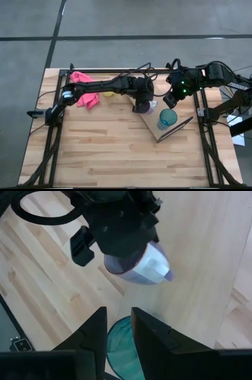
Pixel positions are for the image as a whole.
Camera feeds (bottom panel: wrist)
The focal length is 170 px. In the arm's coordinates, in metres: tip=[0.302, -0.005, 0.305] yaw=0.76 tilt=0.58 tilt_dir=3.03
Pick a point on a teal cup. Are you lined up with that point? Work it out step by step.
Teal cup: at (120, 341)
Going straight down, the gripper lands at: (162, 303)
Gap right in the image ≈ -0.043 m
Gap up in the image ≈ -0.050 m
Image right, in the arm's axes = (cos(yaw), sin(yaw)) = (cos(0.76), sin(0.76)) = (0.725, 0.689)
Image up, in the arm's axes = (-sin(yaw), cos(yaw)) = (-0.689, 0.725)
Move = gap right × image right + gap up × image up = -0.043 × (0.725, 0.689) + (-0.050) × (-0.689, 0.725) = (0.003, -0.066) m
New position = tip + move = (0.302, -0.005) + (0.003, -0.066) = (0.305, -0.071) m
Distance to move = √(0.003² + (-0.066)²) = 0.066 m
Lined up (within 0.02 m)? 0.066 ≥ 0.02, so no
